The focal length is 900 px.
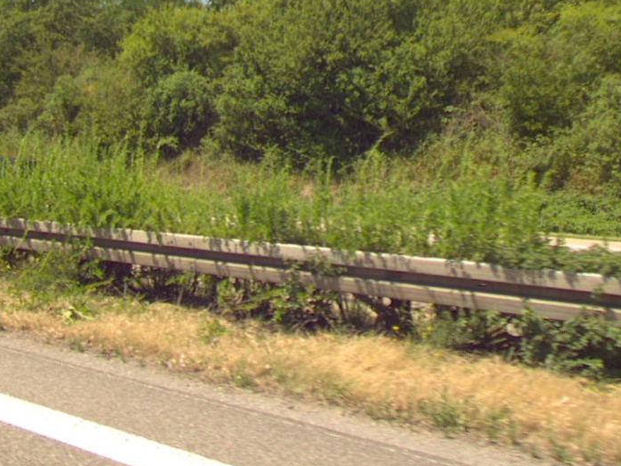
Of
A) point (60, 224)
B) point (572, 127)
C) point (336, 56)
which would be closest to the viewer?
point (60, 224)

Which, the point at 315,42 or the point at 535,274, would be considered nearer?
the point at 535,274

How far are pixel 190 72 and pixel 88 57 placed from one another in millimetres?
11241

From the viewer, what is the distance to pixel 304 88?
32.6 metres

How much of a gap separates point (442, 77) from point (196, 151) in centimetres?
1201

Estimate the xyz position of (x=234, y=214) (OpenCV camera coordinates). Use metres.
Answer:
(-0.64, -0.15, 7.46)

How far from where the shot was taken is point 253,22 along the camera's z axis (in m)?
35.6

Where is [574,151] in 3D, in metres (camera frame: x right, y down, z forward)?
(8.11, -2.53, 28.98)

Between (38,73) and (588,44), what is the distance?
28.1 metres

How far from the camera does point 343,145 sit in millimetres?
33435

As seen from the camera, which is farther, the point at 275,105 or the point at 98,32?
the point at 98,32

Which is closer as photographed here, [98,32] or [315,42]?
[315,42]

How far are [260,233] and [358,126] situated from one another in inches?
1103

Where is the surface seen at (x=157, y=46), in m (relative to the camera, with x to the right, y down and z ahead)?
(-7.04, -8.32, 40.10)

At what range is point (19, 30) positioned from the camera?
1890 inches

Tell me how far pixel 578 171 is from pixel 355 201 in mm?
23063

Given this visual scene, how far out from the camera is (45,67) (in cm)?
4611

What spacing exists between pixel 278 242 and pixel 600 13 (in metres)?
28.4

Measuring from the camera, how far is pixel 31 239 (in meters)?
8.78

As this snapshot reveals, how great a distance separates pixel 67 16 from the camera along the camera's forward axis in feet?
174

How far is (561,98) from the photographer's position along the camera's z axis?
3065 centimetres

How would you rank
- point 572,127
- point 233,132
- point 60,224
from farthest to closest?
point 233,132 > point 572,127 > point 60,224

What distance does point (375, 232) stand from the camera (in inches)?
261
